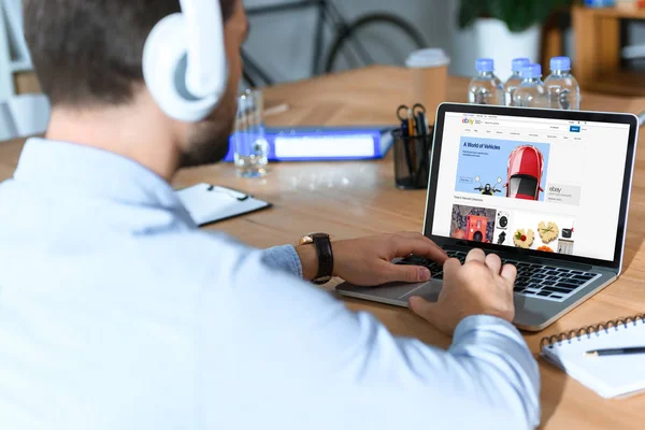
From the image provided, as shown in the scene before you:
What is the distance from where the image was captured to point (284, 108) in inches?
94.4

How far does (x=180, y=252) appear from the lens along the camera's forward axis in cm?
75

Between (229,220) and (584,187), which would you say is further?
(229,220)

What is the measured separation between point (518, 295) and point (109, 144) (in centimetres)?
62

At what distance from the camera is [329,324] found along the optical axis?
75 cm

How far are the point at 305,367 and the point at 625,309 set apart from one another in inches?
22.9

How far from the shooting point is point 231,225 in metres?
1.60

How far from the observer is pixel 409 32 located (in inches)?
193

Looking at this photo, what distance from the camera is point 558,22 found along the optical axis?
4.66 metres

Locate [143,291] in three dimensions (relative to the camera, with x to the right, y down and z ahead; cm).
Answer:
(-16, 7, 73)

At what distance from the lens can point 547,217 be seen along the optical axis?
1.25 meters

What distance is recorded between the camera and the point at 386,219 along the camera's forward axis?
1.54 metres

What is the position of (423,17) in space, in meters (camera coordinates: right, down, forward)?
(0.62, -1.22, 5.09)

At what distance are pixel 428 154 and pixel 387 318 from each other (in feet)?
1.98

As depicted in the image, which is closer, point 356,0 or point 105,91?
point 105,91

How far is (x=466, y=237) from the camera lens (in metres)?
1.34

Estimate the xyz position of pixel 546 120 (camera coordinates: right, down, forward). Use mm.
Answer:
(343, -144, 1261)

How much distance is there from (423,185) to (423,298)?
57 centimetres

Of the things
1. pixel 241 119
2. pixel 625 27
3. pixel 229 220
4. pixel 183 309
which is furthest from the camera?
pixel 625 27

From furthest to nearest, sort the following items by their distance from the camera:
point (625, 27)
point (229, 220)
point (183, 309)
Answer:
point (625, 27), point (229, 220), point (183, 309)

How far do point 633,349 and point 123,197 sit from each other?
62 cm

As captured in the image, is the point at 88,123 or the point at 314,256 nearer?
the point at 88,123

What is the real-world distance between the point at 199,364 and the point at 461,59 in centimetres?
476
